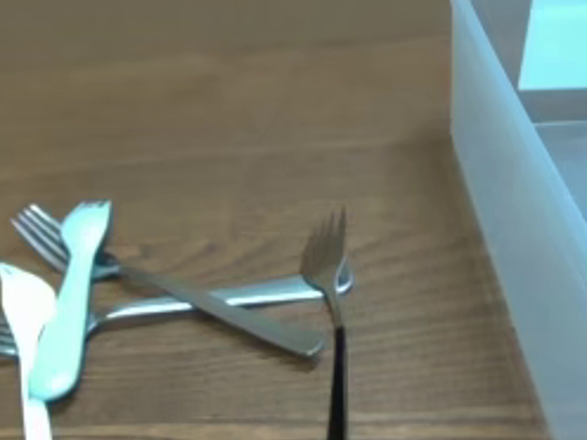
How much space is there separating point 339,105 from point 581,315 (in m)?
0.319

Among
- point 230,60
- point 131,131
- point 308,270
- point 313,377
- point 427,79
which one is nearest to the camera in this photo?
point 313,377

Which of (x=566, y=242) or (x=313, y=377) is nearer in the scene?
(x=566, y=242)

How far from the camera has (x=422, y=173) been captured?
1.486 feet

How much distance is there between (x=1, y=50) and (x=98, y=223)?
27.1cm

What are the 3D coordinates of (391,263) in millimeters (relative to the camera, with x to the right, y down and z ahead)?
(47, 22, 385)

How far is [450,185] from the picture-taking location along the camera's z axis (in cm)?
44.0

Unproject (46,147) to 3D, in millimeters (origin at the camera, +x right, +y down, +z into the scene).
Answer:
(-164, -48, 500)

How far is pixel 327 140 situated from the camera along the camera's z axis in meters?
0.490

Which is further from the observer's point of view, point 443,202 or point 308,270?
point 443,202

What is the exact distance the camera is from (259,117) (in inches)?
20.42

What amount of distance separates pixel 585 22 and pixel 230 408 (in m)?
0.298

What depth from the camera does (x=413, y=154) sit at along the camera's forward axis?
469 millimetres

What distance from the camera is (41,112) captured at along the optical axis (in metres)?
0.544

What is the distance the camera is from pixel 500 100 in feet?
1.019

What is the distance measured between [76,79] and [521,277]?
1.299 ft

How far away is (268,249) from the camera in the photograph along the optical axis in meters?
0.398

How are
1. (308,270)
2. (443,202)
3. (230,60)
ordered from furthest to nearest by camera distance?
(230,60)
(443,202)
(308,270)

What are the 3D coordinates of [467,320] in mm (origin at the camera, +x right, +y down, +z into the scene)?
(76, 45, 349)

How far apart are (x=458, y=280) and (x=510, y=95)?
0.329 ft

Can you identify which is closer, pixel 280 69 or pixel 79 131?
pixel 79 131

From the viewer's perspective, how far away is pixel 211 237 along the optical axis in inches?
16.07

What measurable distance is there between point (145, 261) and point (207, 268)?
0.112 feet
